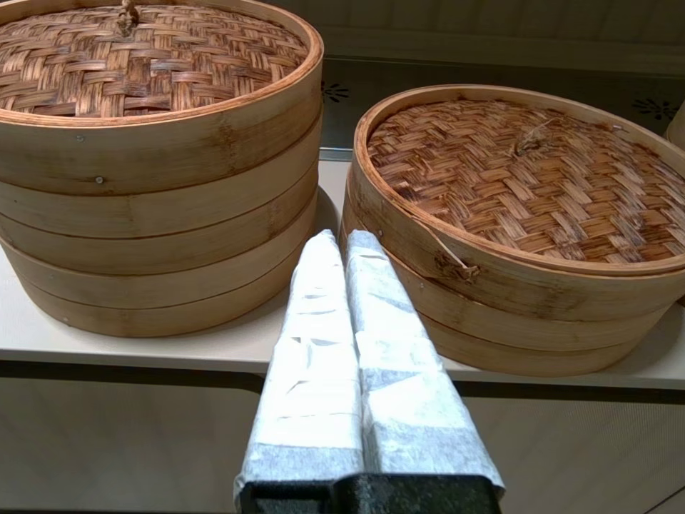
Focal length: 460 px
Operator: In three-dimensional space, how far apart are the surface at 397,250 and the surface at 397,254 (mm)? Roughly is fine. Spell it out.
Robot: Three millimetres.
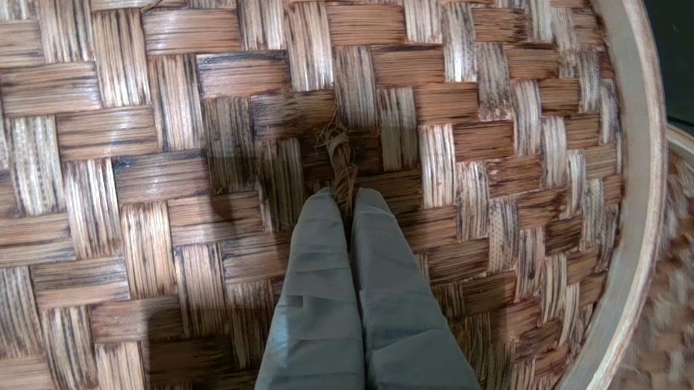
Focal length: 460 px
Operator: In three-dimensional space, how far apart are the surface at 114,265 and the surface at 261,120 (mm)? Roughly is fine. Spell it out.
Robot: Sixty-five millimetres.
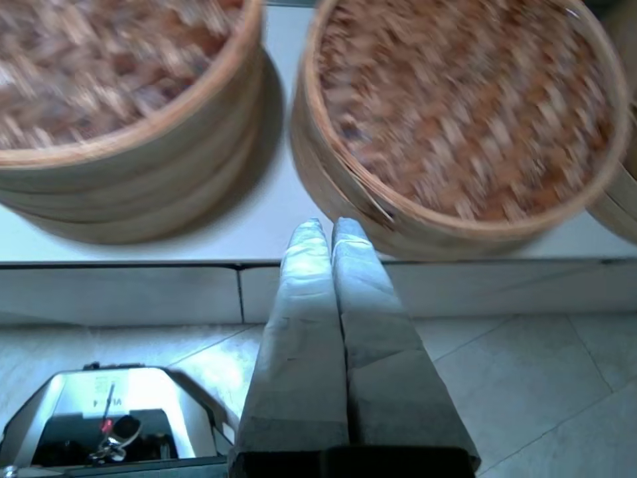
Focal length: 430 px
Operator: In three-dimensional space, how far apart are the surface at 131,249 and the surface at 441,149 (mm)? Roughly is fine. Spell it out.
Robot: Two hundred seventy-four millimetres.
